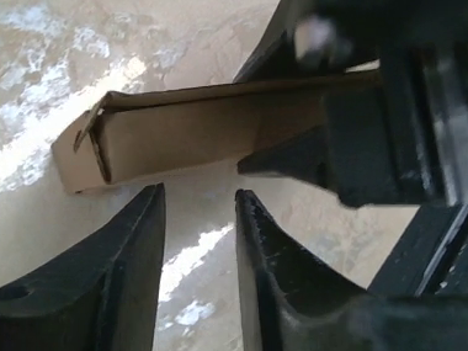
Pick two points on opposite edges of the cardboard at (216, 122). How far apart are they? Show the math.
Actual span ≈ 2.7 cm
Edges: (209, 86), (224, 158)
Span in the image = sqrt((224 - 209)^2 + (158 - 86)^2) = 74 px
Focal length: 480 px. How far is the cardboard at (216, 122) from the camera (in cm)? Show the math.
Distance = focal length * actual span / span in the image = 480 * 2.7 / 74 = 17.5 cm
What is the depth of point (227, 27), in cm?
29.5
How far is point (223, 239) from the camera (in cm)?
25.7
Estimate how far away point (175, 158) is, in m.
0.169
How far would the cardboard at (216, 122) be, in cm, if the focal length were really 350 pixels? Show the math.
Distance = focal length * actual span / span in the image = 350 * 2.7 / 74 = 12.8 cm
